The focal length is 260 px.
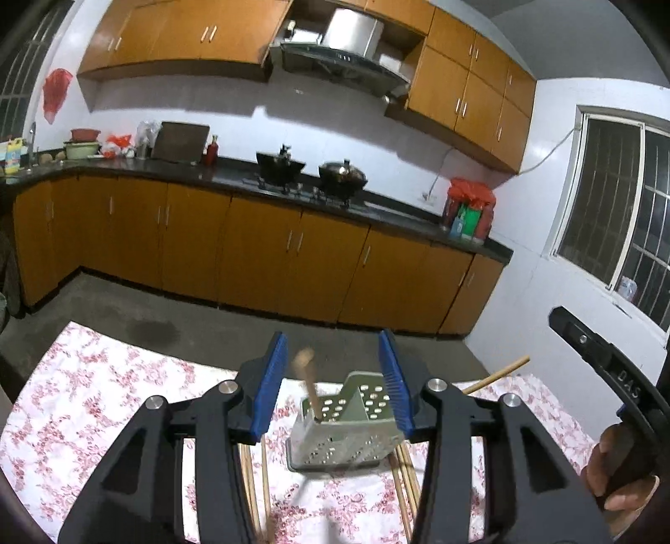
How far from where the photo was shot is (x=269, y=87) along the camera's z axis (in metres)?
1.43

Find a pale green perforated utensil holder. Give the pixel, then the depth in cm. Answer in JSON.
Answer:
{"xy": [344, 435], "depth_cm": 21.6}

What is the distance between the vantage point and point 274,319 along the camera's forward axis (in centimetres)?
159.9

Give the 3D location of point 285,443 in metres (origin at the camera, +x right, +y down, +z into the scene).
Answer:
(-0.066, 0.232, 0.290)

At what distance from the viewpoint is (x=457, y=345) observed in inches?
74.06

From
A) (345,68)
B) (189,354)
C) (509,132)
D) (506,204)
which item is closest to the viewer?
(189,354)

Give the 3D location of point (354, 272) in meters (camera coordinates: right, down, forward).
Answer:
(0.117, 0.004, 1.500)

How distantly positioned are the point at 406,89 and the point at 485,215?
1.18 meters

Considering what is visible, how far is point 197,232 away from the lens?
1.24m

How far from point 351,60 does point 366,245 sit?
3.614 feet

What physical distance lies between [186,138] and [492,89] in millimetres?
2256

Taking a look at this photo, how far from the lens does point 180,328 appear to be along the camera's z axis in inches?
47.67

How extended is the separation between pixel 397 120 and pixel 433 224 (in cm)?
87.9

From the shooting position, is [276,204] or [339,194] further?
[339,194]

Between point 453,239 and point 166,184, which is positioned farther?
point 453,239

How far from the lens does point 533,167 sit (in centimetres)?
144.7

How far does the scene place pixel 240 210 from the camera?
1.24m

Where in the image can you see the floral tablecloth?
(92, 402)

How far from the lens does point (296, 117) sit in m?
1.56

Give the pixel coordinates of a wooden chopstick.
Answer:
(308, 383)
